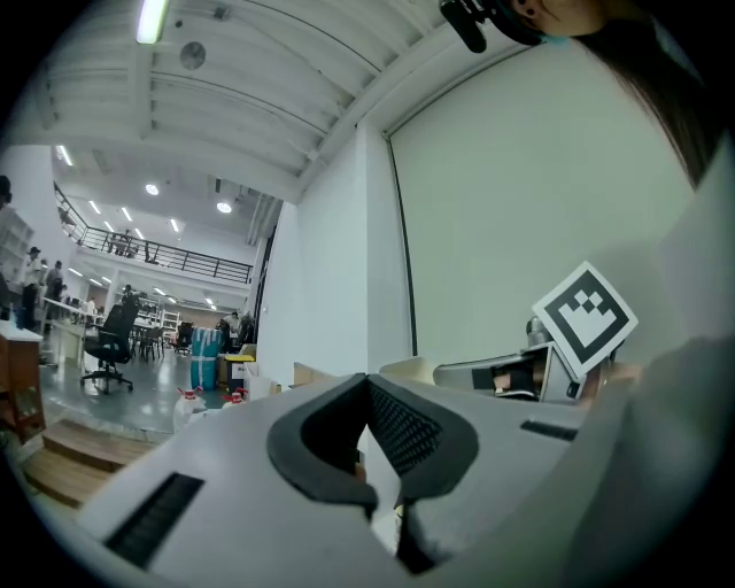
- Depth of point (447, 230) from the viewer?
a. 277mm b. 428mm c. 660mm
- c. 660mm
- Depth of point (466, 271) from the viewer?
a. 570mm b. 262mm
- a. 570mm
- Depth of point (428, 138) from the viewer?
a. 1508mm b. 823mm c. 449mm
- b. 823mm
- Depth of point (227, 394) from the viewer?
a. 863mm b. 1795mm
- b. 1795mm
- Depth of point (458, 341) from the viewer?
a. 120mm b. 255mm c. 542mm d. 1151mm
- c. 542mm
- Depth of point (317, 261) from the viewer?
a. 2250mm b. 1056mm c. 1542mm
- b. 1056mm
